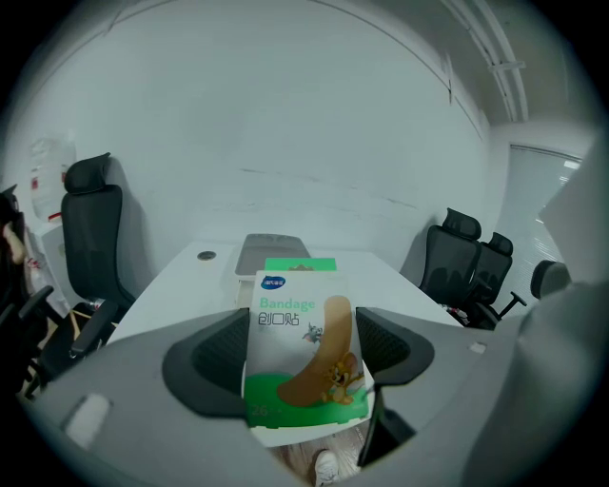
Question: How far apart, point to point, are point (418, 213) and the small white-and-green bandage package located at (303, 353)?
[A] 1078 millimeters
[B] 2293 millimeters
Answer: A

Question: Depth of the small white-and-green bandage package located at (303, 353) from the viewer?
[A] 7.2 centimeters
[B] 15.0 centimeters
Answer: A

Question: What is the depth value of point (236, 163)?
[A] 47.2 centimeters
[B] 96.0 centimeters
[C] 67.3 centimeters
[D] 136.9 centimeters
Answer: A

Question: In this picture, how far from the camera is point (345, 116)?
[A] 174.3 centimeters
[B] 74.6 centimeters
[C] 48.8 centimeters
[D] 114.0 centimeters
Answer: C

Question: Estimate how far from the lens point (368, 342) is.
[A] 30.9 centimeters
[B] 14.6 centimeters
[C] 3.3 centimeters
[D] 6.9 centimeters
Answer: D

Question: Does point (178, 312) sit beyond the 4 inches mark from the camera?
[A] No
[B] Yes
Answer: B

